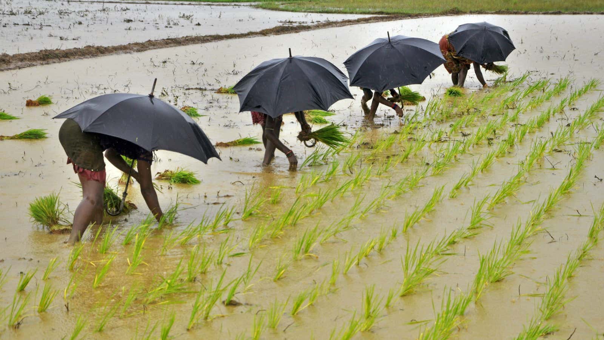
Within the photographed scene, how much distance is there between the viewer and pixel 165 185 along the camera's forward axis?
33.6 ft

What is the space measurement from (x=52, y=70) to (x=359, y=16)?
24489 mm

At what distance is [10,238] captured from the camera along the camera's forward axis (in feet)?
26.0

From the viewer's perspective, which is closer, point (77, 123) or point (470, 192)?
point (77, 123)

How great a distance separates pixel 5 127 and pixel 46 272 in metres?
7.45

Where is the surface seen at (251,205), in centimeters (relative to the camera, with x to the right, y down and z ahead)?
(-38, 27, 932)

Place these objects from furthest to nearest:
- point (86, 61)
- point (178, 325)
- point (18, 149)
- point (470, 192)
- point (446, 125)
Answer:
point (86, 61)
point (446, 125)
point (18, 149)
point (470, 192)
point (178, 325)

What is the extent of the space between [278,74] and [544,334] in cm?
506

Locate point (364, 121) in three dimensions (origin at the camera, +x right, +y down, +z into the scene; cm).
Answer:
(79, -62, 1555)

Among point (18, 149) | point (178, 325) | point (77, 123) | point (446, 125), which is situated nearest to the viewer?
point (178, 325)

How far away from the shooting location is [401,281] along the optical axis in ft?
22.7

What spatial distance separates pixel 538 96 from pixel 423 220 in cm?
1024

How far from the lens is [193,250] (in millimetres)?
7187

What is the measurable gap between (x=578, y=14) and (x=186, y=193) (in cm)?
3373

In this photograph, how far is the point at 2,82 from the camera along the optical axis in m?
18.7

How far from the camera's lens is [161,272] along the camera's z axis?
23.0 feet

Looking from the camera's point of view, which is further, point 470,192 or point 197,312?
point 470,192

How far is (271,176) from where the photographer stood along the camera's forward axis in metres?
11.0

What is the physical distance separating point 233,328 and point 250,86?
4871 mm

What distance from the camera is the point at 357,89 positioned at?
20.2 m

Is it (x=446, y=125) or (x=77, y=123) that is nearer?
(x=77, y=123)

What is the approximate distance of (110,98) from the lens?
25.2ft

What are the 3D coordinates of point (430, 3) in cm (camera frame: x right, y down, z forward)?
(551, -713, 5294)
